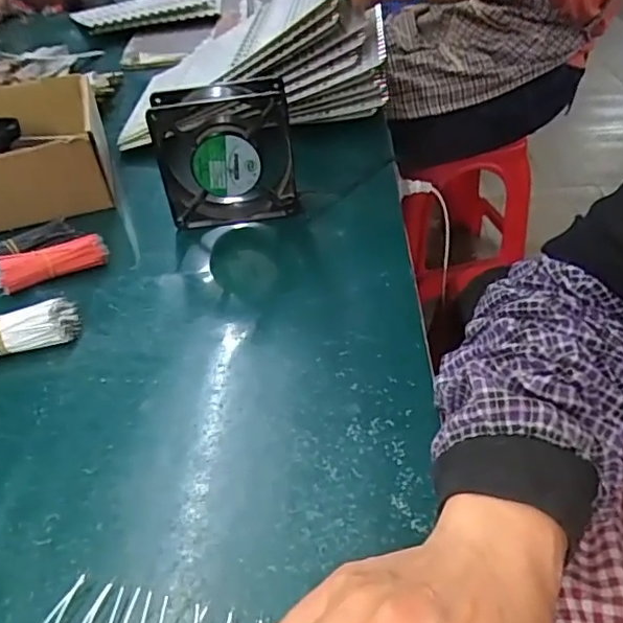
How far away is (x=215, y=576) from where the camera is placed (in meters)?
0.303

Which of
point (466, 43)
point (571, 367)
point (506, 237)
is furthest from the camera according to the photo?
point (506, 237)

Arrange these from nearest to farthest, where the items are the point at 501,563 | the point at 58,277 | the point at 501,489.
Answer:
the point at 501,563, the point at 501,489, the point at 58,277

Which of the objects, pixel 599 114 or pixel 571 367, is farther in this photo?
pixel 599 114

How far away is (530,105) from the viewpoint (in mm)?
1146

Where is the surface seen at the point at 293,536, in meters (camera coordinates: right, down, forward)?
(-0.010, 0.122, 0.318)

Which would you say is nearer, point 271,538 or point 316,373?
point 271,538

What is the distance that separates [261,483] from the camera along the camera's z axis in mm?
344

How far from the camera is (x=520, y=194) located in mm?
1326

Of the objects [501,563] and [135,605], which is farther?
[135,605]

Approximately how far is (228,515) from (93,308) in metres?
0.238

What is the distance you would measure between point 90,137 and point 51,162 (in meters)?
0.044

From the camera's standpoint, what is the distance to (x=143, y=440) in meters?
0.377

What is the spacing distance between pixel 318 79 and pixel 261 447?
1.439 ft

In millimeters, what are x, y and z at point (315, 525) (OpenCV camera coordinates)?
(2, 117, 321)

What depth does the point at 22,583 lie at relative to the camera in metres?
0.309

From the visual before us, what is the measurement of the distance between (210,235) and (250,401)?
233 mm

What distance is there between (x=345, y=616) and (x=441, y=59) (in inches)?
41.82

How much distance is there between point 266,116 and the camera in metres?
0.503

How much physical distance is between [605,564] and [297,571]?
17.0cm

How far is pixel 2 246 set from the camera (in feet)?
1.715

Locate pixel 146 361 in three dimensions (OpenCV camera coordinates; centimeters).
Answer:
(-12.3, 3.7, 43.3)

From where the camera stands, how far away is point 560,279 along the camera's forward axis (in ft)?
1.165
